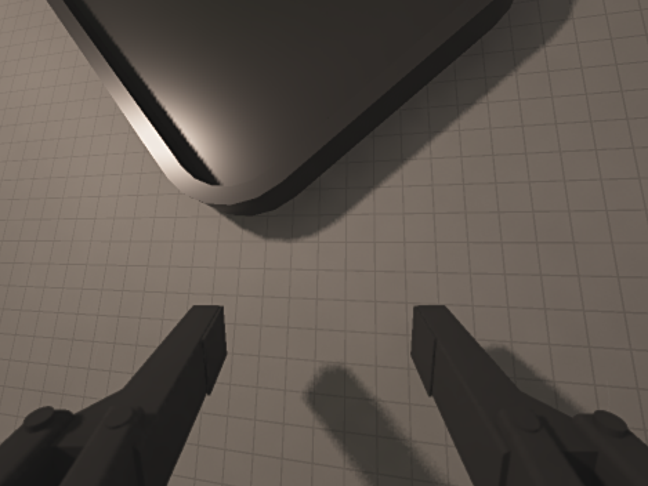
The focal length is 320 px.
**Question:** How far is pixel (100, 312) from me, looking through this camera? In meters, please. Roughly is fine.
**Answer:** About 0.16 meters.

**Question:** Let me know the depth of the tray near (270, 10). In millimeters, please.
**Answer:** It's 162 millimeters away.

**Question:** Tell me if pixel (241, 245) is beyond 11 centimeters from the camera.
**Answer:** Yes

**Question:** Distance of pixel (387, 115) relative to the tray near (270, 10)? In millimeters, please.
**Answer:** About 91 millimeters apart.

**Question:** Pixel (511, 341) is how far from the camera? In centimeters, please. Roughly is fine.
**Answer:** Approximately 13 centimeters.

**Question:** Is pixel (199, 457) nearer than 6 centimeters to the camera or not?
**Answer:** No

